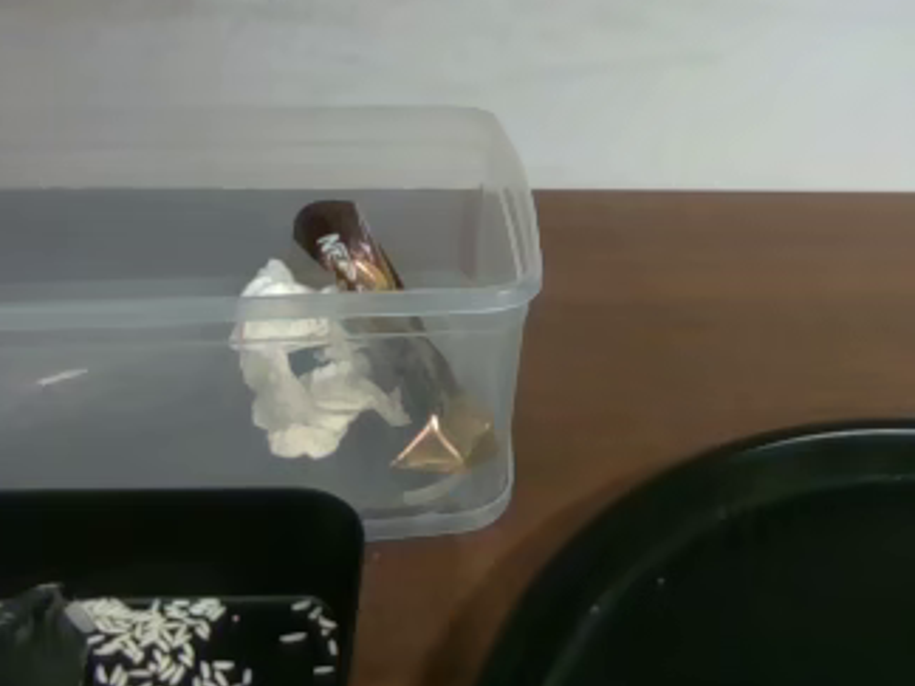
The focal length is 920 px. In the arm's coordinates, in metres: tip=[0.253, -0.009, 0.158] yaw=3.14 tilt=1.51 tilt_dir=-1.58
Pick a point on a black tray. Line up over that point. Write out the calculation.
Black tray: at (730, 670)
Spot straight below the gripper: below the picture
Gap right in the picture ~ 0.067 m
Gap up in the picture ~ 0.128 m
Picture right, in the arm's axes = (cos(yaw), sin(yaw)) = (cos(3.14), sin(3.14)) = (-1.000, 0.002)
Picture up, in the arm's axes = (-sin(yaw), cos(yaw)) = (-0.002, -1.000)
Move = gap right * picture right + gap up * picture up = 0.067 * (-1.000, 0.002) + 0.128 * (-0.002, -1.000) = (-0.067, -0.128) m
Goal = tip + move = (0.253, -0.009) + (-0.067, -0.128) = (0.186, -0.137) m
Distance to move = sqrt((-0.067)**2 + (-0.128)**2) = 0.144 m
Lined up to begin with (within 0.02 m)? 0.144 >= 0.02, so no
